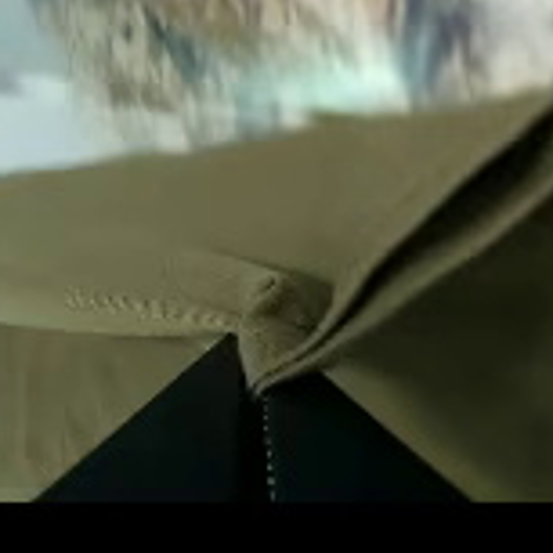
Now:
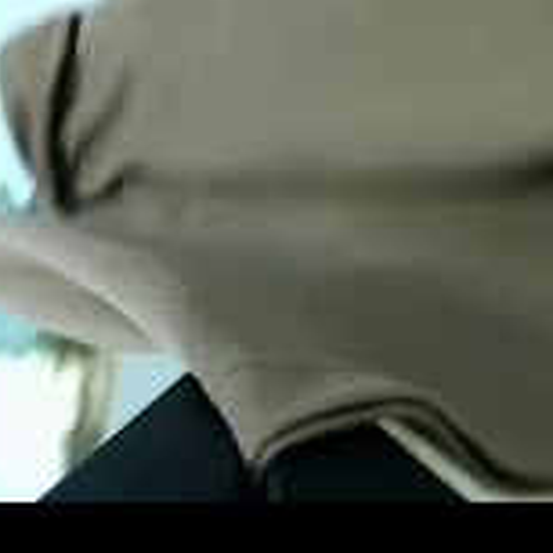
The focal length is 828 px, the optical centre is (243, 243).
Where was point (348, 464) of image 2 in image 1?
on the gripper
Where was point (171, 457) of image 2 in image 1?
on the gripper
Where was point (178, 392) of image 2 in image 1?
on the gripper
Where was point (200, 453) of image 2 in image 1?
on the gripper
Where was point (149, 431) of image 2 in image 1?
on the gripper
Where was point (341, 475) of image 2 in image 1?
on the gripper
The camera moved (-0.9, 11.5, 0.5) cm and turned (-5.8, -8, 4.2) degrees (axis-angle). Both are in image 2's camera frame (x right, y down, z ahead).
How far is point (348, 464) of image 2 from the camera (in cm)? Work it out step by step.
Match in image 1: it moves with the camera, so can't triangulate
Depth by eye ≈ 13.2 cm
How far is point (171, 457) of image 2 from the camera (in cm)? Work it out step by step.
Match in image 1: it moves with the camera, so can't triangulate
Depth by eye ≈ 13.3 cm
